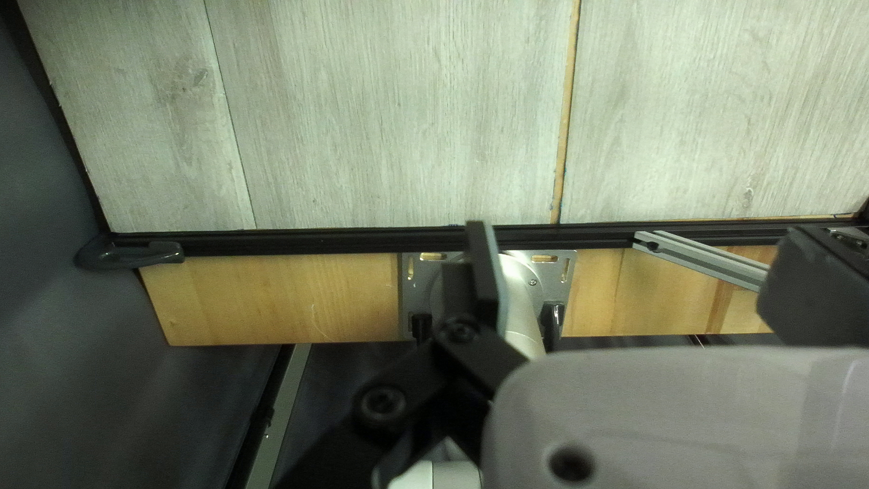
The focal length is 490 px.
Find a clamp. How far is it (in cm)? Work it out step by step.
Pixel: (145, 256)
Endpoints: (76, 255), (181, 246)
Size in the image = √((181 − 76)² + (255 − 246)²) = 105 px
True size ≈ 10.1 cm
Depth = focal length × true size / size in the image = 490 × 10.1 / 105 = 47.1 cm
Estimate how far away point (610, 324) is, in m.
0.570
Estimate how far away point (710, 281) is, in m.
0.535
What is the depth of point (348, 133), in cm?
46.0
